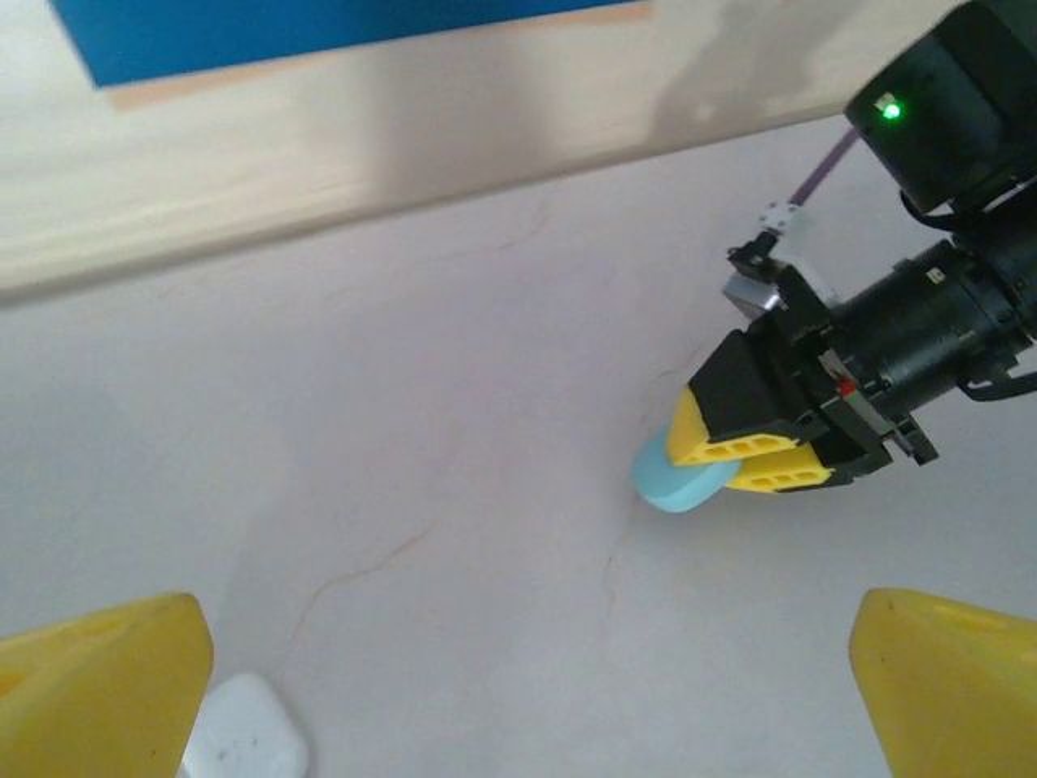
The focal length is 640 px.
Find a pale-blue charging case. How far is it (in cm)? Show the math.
Location: (668, 480)
Edges: (638, 458), (715, 493)
Size in pixels = sqrt((715 - 638)^2 + (493 - 458)^2) = 85 px
Actual size ≈ 4.5 cm
Distance from the camera = focal length * actual size / size in pixels = 640 * 4.5 / 85 = 33.9 cm
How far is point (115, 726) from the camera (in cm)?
7.7
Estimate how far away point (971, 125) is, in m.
0.23
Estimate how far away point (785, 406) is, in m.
0.27
